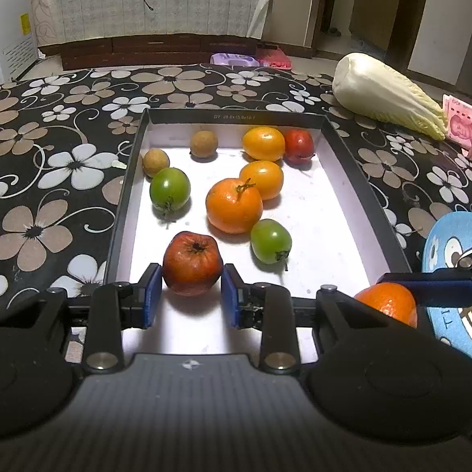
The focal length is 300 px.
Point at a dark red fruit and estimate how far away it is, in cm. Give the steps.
Position in the image: (191, 268)
Endpoints: (186, 296), (198, 234)
Span in the image = √((198 - 186)² + (296 - 234)²) = 63 px
Real span ≈ 3.4 cm
Distance from the camera = focal length × real span / span in the image = 300 × 3.4 / 63 = 16.2 cm
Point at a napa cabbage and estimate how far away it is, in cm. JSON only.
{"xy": [387, 97], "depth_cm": 32.2}
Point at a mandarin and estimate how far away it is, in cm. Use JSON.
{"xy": [389, 305], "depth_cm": 10.4}
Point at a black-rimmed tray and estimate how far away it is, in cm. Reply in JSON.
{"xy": [360, 173], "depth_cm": 20.8}
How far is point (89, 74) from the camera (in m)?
0.421
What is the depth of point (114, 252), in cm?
16.0
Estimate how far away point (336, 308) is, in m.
0.082
